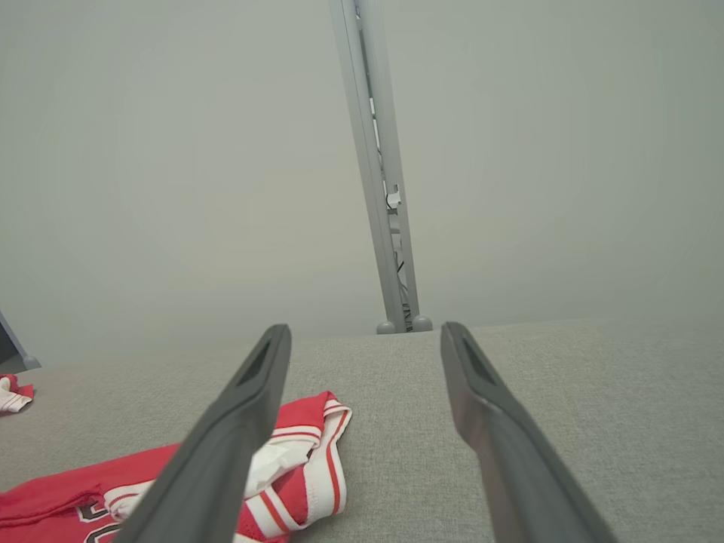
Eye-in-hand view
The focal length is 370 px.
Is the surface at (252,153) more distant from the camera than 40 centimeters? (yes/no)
yes
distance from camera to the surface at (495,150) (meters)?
around 0.616 meters
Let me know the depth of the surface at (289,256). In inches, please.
around 28.9 inches
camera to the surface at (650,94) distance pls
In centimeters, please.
around 54.8 centimeters
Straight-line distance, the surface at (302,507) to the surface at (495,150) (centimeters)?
around 58.2 centimeters
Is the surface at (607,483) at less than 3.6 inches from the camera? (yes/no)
no
